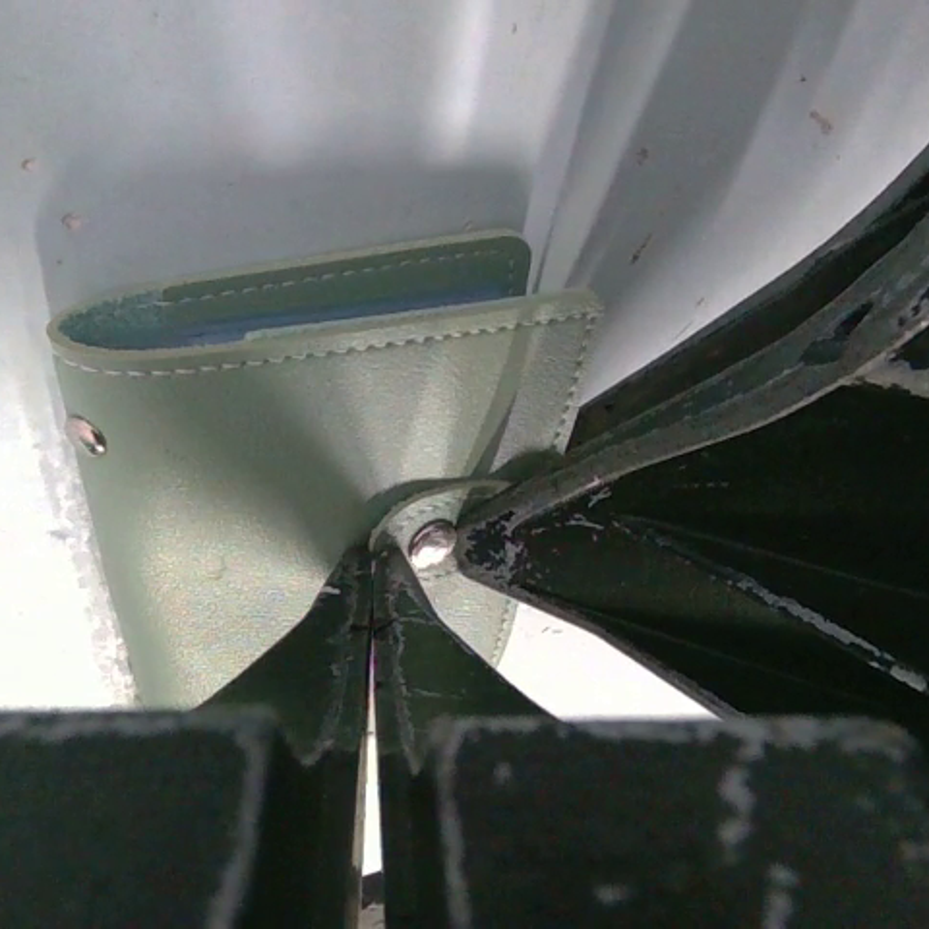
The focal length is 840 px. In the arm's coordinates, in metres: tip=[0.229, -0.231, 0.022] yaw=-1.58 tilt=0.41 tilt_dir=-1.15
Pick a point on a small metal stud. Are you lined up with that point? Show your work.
Small metal stud: at (84, 434)
Spot straight below the gripper: (345, 515)
Gap right in the picture ≈ -0.041 m
Gap up in the picture ≈ 0.037 m
Picture right, in the arm's axes = (cos(yaw), sin(yaw)) = (cos(-1.58), sin(-1.58)) = (-0.009, -1.000)
Picture up, in the arm's axes = (-sin(yaw), cos(yaw)) = (1.000, -0.009)
Move = gap right × picture right + gap up × picture up = -0.041 × (-0.009, -1.000) + 0.037 × (1.000, -0.009) = (0.037, 0.041) m
Goal = tip + move = (0.229, -0.231) + (0.037, 0.041) = (0.266, -0.190) m
Length of the move = √(0.037² + 0.041²) = 0.055 m
Lined up (within 0.02 m)? 0.055 ≥ 0.02, so no
